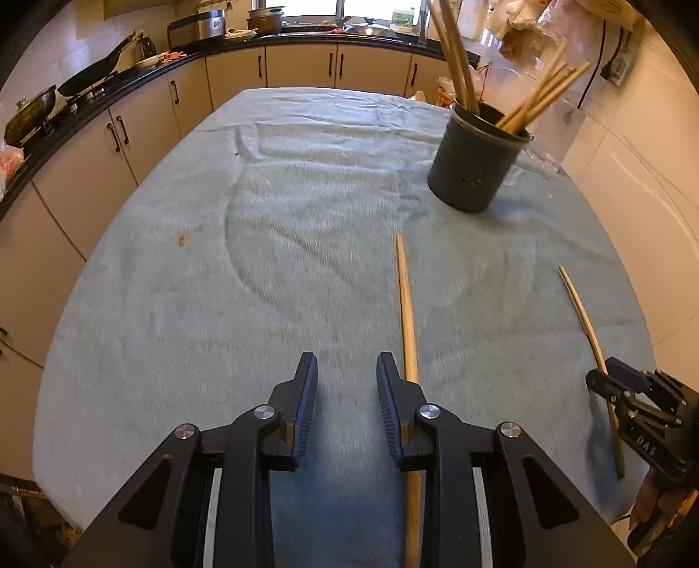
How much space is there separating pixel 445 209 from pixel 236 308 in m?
0.209

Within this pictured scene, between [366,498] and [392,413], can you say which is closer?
[392,413]

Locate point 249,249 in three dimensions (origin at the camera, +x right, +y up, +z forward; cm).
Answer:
(-7.6, 3.2, 19.5)

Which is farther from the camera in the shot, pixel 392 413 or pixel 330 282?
pixel 330 282

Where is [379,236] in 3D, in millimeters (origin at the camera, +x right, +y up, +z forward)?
(26, 45, 216)

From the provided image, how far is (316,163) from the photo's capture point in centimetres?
26.5

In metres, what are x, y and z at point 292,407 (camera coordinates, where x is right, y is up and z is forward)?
(-0.019, -0.040, 0.085)

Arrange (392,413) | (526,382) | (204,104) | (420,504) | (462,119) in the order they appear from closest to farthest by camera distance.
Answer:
(392,413) → (420,504) → (526,382) → (462,119) → (204,104)

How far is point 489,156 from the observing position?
0.622 feet

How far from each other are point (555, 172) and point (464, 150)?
1.205 feet

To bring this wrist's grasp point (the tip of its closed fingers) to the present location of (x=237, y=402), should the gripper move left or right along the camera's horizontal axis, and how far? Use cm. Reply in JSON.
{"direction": "left", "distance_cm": 6.4}

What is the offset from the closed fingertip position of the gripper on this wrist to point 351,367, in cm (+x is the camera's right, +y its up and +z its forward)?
(0.2, -1.1, 2.6)

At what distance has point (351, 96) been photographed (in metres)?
0.411

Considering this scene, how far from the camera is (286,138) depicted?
0.295 metres

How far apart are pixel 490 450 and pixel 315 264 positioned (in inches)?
6.37

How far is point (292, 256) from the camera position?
0.196 meters

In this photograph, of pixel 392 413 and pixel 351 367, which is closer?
pixel 392 413

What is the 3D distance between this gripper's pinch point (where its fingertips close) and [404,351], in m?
0.048

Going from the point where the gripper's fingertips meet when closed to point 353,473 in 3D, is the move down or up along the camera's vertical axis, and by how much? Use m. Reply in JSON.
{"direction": "down", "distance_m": 0.064}

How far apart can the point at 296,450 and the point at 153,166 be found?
4.194 ft

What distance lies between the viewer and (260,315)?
0.168m

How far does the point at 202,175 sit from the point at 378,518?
33.6cm

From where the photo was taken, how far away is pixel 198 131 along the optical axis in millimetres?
306

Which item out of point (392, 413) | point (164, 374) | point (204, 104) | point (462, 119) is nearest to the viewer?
point (392, 413)

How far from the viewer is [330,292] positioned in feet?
0.600

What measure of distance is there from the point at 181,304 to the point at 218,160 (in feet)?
0.629

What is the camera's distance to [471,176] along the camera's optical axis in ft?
0.703
